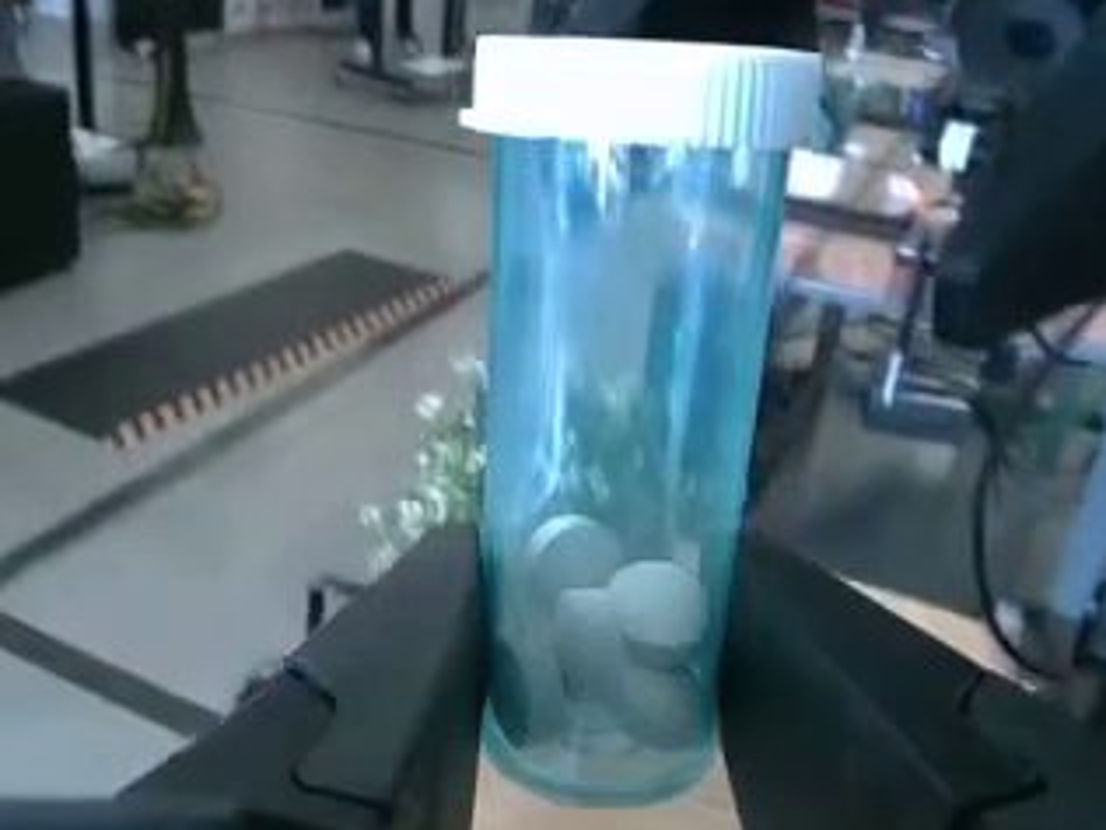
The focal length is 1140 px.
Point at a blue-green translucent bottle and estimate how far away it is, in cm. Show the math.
Location: (610, 446)
Endpoints: (555, 795), (649, 45)
Span in pixels = sqrt((649 - 555)^2 + (795 - 45)^2) = 756 px
Physical span: about 6.2 cm
Distance from the camera = focal length * physical span / span in pixels = 1140 * 6.2 / 756 = 9.3 cm
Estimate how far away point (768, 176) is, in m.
0.088
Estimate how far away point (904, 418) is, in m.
2.457
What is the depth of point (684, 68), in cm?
8.2
